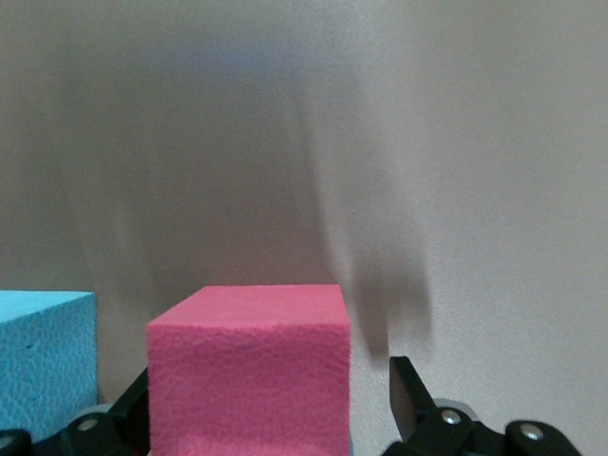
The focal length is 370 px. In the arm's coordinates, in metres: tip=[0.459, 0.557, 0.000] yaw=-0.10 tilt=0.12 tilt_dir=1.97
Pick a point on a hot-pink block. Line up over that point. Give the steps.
Hot-pink block: at (249, 370)
Spot straight below the gripper: (282, 363)
Error right in the image ≈ -0.002 m
Error up in the image ≈ 0.021 m
Image right, in the arm's axes = (cos(yaw), sin(yaw)) = (cos(-0.10), sin(-0.10)) = (0.995, -0.100)
Image up, in the arm's axes = (-sin(yaw), cos(yaw)) = (0.100, 0.995)
Move = error right × image right + error up × image up = -0.002 × (0.995, -0.100) + 0.021 × (0.100, 0.995) = (0.000, 0.021) m
Goal = tip + move = (0.459, 0.557) + (0.000, 0.021) = (0.459, 0.578) m
Distance to move = √(0.000² + 0.021²) = 0.021 m
Lined up already (within 0.02 m)? 0.021 ≥ 0.02, so no
